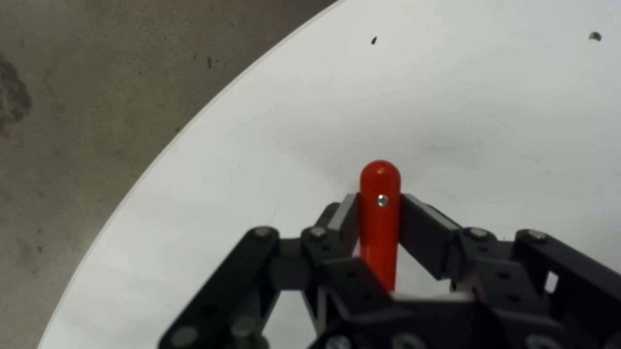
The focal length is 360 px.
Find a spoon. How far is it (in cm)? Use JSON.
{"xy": [380, 237], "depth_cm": 15.9}
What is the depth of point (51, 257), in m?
1.030
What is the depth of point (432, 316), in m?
0.084
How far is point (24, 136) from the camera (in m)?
1.017
